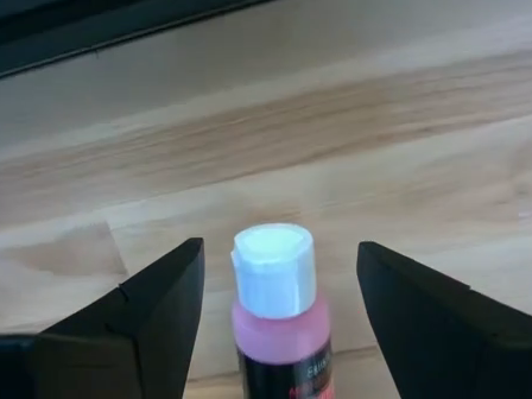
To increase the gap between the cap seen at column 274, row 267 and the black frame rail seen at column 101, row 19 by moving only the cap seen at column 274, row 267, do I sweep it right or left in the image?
right
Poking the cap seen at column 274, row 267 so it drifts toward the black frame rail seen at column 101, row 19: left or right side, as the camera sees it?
right
